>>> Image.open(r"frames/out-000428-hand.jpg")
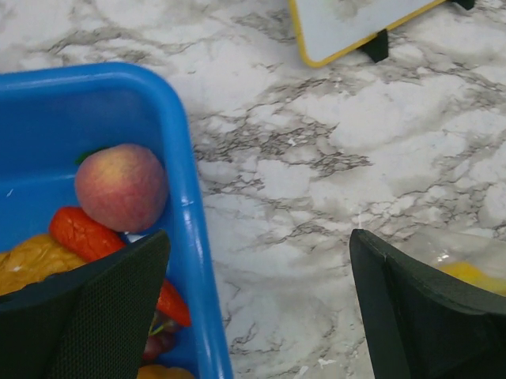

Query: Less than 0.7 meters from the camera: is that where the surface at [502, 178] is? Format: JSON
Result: {"answer": true}
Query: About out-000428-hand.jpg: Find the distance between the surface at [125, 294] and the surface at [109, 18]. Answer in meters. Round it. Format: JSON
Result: {"answer_m": 0.35}
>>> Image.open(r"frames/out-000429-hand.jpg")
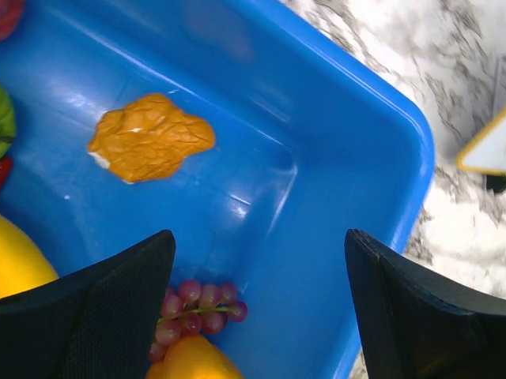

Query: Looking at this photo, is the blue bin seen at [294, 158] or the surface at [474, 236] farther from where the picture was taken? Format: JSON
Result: {"answer": "surface at [474, 236]"}
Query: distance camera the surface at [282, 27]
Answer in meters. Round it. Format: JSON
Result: {"answer_m": 0.18}
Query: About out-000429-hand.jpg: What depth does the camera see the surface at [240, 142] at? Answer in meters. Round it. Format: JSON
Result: {"answer_m": 0.30}
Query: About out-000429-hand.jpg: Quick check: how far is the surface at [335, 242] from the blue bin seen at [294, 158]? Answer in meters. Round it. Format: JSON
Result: {"answer_m": 0.10}
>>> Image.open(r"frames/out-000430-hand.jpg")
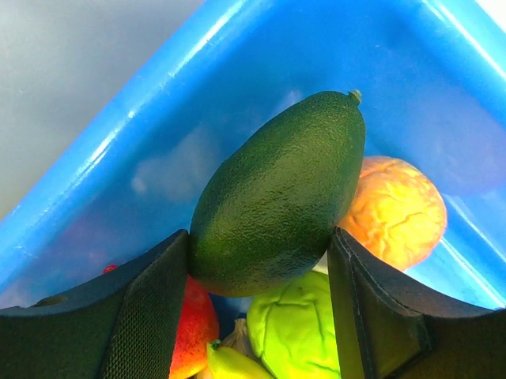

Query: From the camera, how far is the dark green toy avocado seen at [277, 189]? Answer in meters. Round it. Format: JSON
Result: {"answer_m": 0.12}
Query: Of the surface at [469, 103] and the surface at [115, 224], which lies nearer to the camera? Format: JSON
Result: {"answer": "surface at [469, 103]"}
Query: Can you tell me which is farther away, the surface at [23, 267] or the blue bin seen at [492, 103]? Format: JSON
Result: {"answer": "surface at [23, 267]"}
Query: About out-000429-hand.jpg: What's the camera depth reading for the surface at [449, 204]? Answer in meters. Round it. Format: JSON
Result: {"answer_m": 0.40}
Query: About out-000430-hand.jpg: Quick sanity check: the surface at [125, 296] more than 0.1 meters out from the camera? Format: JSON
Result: {"answer": false}
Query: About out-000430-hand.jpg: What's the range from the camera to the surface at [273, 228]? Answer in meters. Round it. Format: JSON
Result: {"answer_m": 0.12}
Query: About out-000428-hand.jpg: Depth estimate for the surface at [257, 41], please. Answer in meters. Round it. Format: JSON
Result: {"answer_m": 0.38}
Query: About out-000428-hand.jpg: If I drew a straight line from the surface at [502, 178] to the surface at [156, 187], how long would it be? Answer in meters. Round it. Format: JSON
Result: {"answer_m": 0.39}
